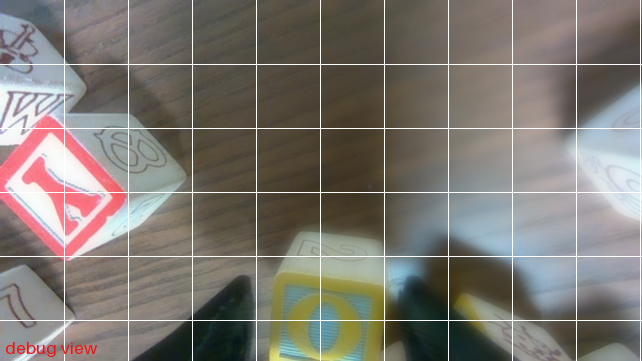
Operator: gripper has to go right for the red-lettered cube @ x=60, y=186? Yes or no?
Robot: no
